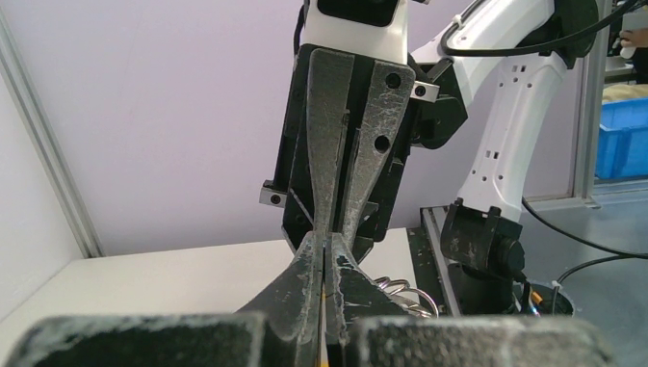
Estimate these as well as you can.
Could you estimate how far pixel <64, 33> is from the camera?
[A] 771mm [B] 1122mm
A

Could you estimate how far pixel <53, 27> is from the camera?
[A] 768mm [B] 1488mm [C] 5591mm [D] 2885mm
A

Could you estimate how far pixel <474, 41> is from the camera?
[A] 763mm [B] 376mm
B

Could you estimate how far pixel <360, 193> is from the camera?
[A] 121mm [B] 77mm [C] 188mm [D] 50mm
C

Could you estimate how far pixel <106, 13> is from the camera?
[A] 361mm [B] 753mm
B

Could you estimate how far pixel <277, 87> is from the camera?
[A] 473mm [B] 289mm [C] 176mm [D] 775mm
D

